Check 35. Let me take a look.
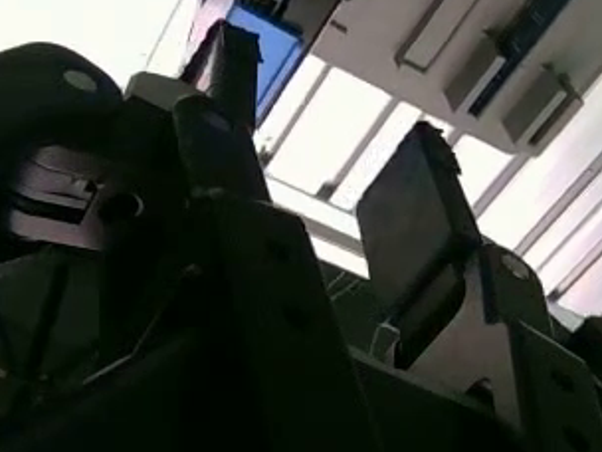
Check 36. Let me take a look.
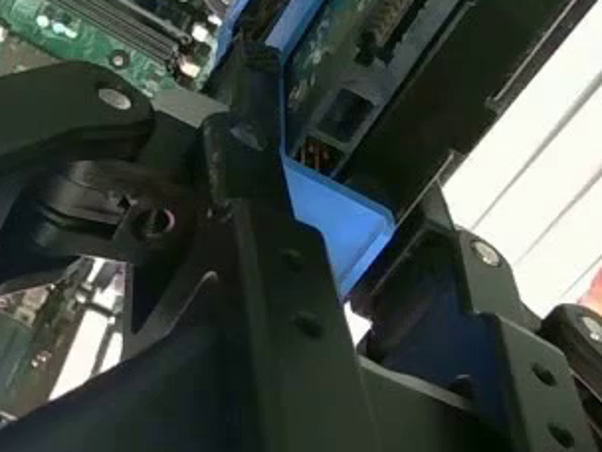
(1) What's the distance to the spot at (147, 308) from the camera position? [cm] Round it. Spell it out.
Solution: eleven centimetres
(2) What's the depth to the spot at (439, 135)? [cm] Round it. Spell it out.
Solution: thirteen centimetres
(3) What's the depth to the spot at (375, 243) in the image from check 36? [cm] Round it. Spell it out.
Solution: thirteen centimetres
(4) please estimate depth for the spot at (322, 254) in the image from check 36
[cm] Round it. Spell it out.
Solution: ten centimetres
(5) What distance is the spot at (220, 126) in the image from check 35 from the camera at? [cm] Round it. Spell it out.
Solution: twelve centimetres
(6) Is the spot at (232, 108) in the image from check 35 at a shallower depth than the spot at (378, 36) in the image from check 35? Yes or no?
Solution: yes
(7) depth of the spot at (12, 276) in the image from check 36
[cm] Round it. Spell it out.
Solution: eleven centimetres
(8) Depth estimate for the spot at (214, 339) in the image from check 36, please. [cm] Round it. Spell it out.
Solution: nine centimetres
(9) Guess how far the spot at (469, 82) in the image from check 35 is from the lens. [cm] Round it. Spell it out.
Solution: thirty-six centimetres
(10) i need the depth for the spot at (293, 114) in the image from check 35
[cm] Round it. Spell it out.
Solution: forty centimetres
